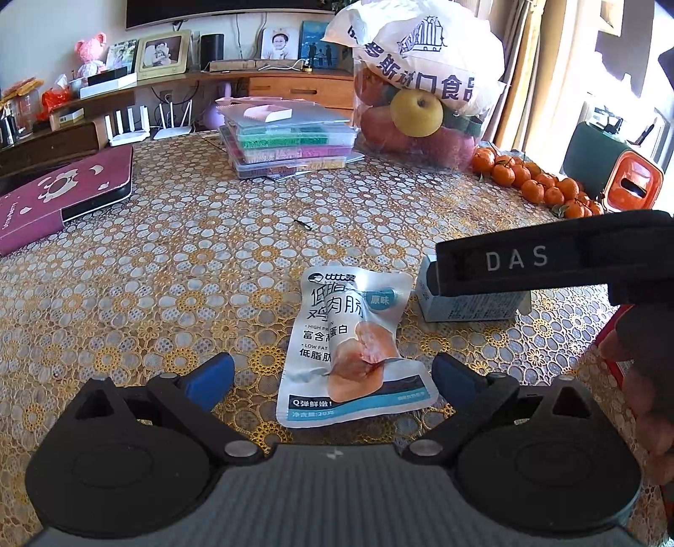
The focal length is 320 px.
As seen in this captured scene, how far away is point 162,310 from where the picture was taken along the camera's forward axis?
0.579 feet

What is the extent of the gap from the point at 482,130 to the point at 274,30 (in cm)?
154.2

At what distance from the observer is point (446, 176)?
0.382m

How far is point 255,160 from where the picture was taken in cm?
30.6

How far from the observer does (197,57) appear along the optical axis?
1252mm

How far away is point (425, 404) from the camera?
134mm

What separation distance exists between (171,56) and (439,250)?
6.187ft

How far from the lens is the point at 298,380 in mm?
146

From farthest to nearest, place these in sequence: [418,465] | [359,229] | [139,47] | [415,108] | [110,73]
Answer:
1. [139,47]
2. [110,73]
3. [415,108]
4. [359,229]
5. [418,465]

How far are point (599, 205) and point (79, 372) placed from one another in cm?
66.4

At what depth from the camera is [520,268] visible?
80mm

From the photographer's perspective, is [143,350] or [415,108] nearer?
[143,350]

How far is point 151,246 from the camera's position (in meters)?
0.220

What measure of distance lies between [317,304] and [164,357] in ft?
0.307

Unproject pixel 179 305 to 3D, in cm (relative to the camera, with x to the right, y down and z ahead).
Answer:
(-9.7, 1.6, 18.2)

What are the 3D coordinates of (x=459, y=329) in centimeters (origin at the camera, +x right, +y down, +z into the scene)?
(8.1, 3.2, 18.9)

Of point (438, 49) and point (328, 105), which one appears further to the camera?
point (328, 105)
